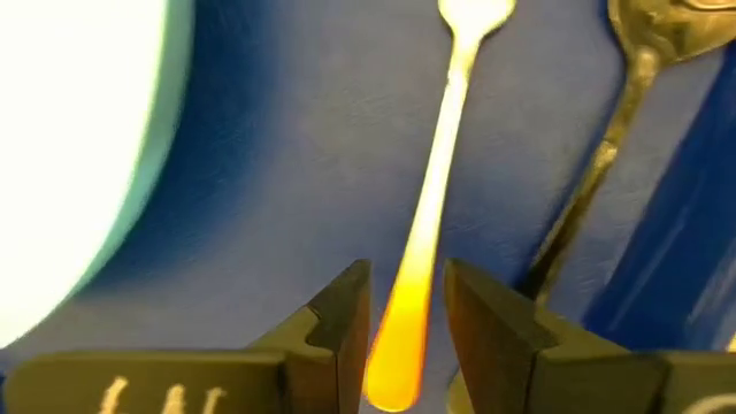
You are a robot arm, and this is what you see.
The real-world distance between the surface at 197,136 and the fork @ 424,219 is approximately 9 cm.
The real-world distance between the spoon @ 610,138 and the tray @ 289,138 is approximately 10 cm.
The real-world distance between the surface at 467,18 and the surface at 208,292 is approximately 13 cm.
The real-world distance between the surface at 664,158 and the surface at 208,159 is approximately 14 cm.
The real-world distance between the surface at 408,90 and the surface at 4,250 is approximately 17 cm.
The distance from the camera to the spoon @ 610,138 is 10 cm.
